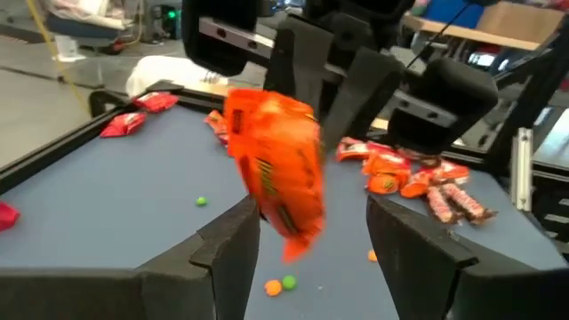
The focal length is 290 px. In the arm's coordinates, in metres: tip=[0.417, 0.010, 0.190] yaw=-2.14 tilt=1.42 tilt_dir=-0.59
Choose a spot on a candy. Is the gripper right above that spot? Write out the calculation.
Candy: at (276, 173)
Going straight down, the gripper lands at: (313, 212)
Error right in the image ≈ -0.016 m
Error up in the image ≈ -0.002 m
Image right, in the arm's axes = (cos(yaw), sin(yaw)) = (cos(-2.14), sin(-2.14)) = (-0.539, -0.842)
Image up, in the arm's axes = (-sin(yaw), cos(yaw)) = (0.842, -0.539)
Move = error right × image right + error up × image up = -0.016 × (-0.539, -0.842) + (-0.002) × (0.842, -0.539) = (0.007, 0.015) m
New position = tip + move = (0.417, 0.010) + (0.007, 0.015) = (0.424, 0.025) m
Length of the move = √(0.007² + 0.015²) = 0.017 m
Lined up (within 0.02 m)? 0.017 < 0.02, so yes
